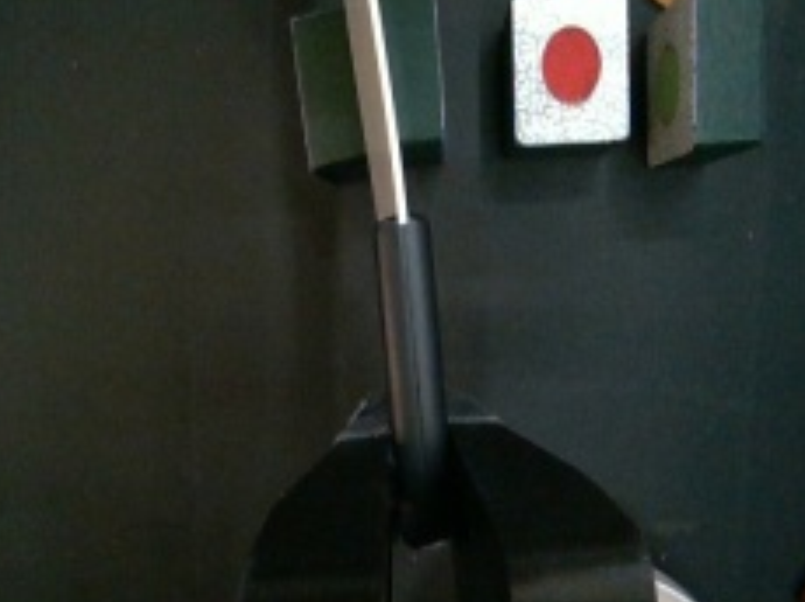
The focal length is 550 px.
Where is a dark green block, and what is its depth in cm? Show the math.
Location: (705, 54)
Edges: (649, 71), (761, 71)
Size in the image = 761 - 649 = 112 px
Actual size ≈ 3.2 cm
Distance from the camera = focal length * actual size / size in the image = 550 * 3.2 / 112 = 15.7 cm
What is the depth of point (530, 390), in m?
0.193
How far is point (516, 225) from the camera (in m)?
0.191
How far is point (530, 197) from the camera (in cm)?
19.0
